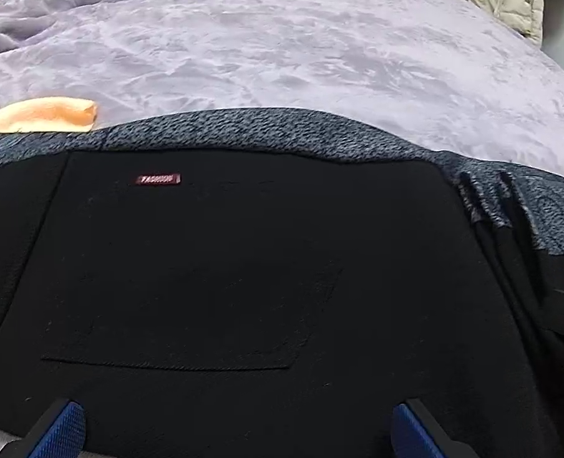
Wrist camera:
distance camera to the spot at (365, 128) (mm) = 232
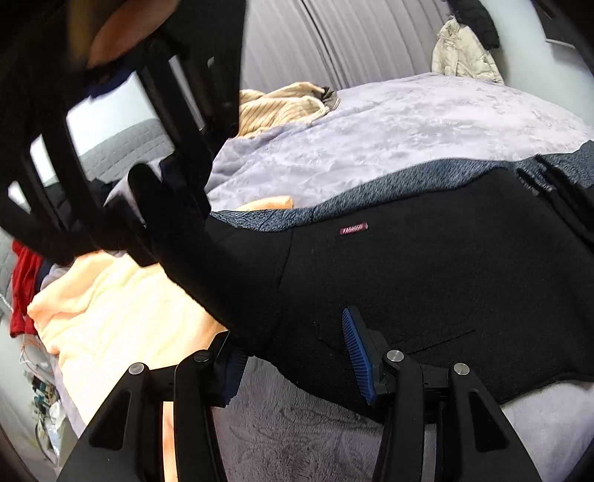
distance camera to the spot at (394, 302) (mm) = 120
